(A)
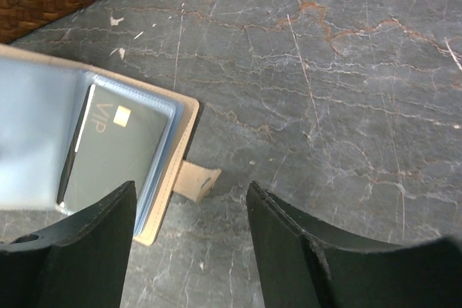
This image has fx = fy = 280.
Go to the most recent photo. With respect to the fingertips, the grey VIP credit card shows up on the left side of the frame.
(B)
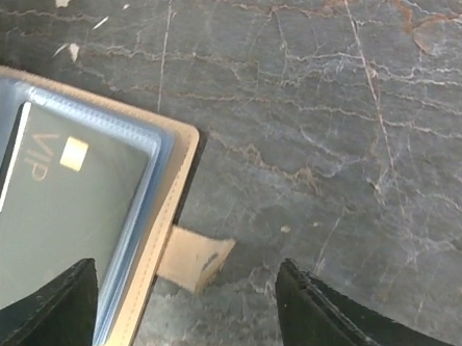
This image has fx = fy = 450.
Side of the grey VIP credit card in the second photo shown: left.
